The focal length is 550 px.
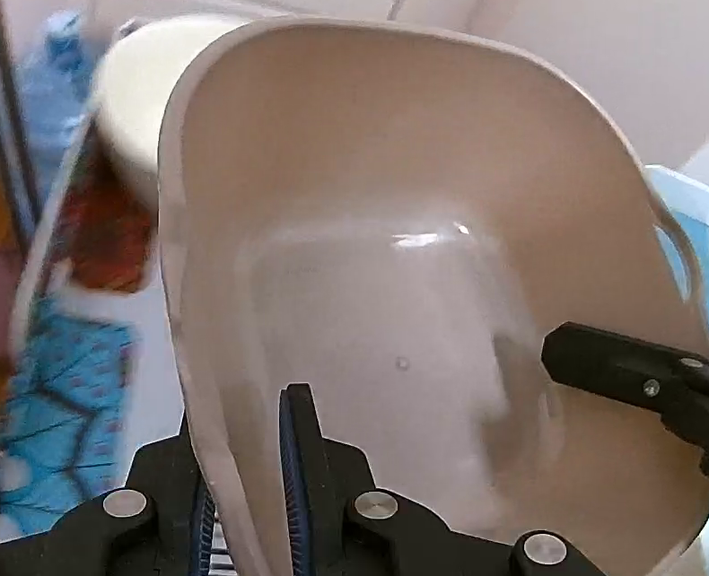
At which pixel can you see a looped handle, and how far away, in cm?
(683, 246), 15.4 cm

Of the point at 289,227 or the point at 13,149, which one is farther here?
the point at 13,149

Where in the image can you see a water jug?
(53,88)

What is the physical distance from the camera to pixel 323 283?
0.18 metres

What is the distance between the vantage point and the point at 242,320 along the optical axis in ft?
0.55

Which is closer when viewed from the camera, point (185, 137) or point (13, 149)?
point (185, 137)

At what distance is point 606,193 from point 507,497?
10.4 centimetres

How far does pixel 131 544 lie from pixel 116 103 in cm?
21.2

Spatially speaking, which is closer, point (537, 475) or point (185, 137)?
point (185, 137)

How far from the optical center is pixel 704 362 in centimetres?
13.9

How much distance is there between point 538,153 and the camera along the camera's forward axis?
177mm

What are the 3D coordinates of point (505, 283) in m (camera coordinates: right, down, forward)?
(0.055, -0.001, 0.196)

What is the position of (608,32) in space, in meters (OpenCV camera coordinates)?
(0.406, -0.377, 0.716)

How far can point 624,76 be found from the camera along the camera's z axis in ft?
2.23

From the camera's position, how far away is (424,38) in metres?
0.15

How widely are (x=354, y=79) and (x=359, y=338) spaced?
0.264ft

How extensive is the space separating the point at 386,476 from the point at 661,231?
0.12m

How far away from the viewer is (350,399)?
0.17 m

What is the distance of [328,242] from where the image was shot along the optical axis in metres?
0.18
